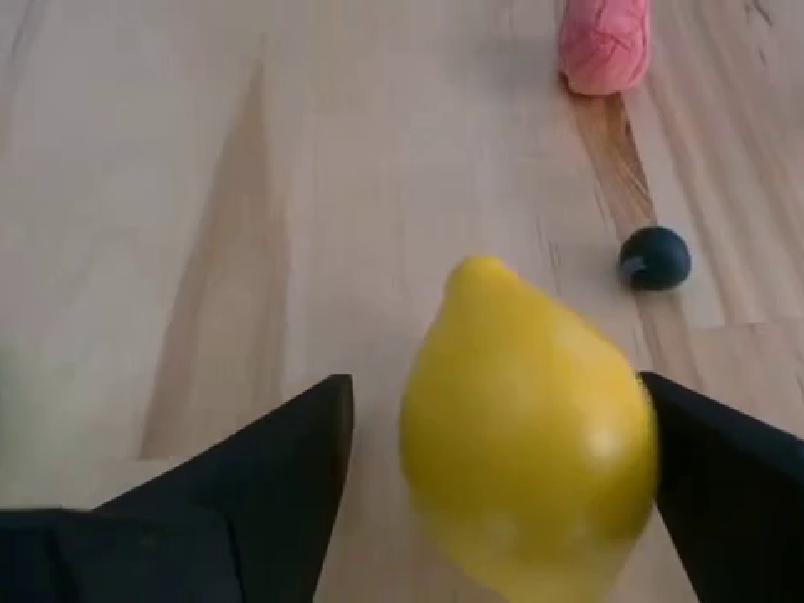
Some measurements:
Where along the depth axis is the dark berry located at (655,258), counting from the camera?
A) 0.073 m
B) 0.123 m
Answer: B
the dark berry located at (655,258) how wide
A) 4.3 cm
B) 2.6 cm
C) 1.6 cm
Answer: C
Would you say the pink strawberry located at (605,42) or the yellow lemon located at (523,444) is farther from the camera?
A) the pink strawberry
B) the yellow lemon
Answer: A
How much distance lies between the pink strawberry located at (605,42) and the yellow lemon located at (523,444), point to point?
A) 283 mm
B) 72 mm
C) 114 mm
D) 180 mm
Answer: C
